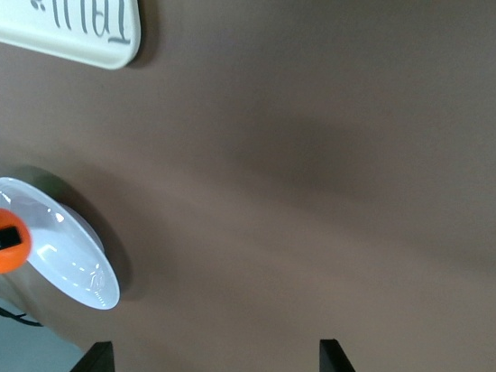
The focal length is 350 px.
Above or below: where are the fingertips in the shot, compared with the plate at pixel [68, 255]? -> Below
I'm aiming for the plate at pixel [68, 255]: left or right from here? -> Left
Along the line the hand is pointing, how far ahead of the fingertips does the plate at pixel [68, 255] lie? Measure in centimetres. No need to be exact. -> 35 cm
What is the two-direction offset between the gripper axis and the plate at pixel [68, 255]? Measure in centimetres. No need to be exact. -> Left 24 cm, down 3 cm
